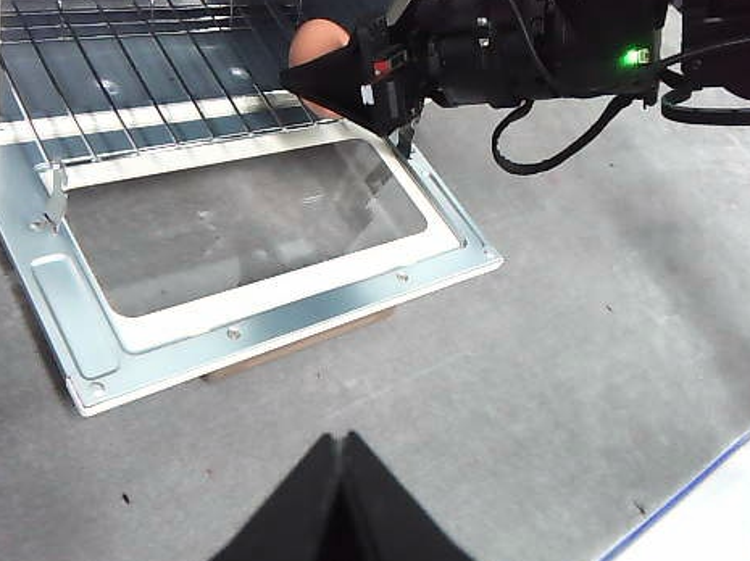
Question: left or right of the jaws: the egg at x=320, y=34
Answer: left

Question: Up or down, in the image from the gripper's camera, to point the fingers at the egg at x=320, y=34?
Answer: up

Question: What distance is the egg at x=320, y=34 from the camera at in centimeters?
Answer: 46.5

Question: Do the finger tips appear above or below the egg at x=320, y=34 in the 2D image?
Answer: below

